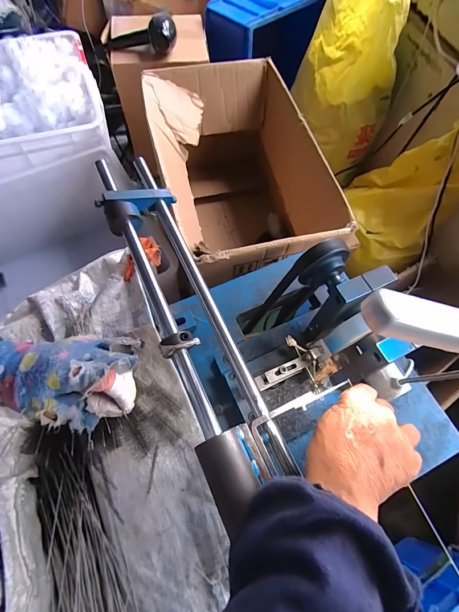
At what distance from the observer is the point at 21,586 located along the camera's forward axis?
11.33 inches

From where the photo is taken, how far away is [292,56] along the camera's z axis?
117.8 cm

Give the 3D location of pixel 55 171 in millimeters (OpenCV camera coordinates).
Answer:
(-420, -327, 771)

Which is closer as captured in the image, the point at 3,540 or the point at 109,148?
the point at 3,540

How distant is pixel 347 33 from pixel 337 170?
39.6cm

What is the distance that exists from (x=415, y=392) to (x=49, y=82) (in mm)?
1028

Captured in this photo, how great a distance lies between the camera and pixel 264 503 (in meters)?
0.235

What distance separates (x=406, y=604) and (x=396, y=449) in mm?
89

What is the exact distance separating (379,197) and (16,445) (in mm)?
1017

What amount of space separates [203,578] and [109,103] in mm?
1633

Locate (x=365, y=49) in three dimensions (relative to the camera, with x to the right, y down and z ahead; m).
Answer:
(0.326, -0.618, 0.755)

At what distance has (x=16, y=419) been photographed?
39.3cm

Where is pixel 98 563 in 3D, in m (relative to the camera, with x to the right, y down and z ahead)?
(-0.131, 0.258, 0.336)

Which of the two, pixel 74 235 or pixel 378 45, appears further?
pixel 74 235

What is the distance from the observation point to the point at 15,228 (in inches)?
33.04

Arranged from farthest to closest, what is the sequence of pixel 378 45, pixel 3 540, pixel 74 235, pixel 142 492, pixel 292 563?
pixel 74 235, pixel 378 45, pixel 142 492, pixel 3 540, pixel 292 563

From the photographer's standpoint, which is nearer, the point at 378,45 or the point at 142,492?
the point at 142,492

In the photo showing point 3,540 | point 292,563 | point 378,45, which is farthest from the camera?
point 378,45

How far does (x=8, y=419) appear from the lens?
38.9 centimetres

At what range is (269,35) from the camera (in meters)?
1.032

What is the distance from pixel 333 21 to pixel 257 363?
0.877 metres

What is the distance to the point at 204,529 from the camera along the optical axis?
34.7 cm

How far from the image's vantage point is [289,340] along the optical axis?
0.361 metres
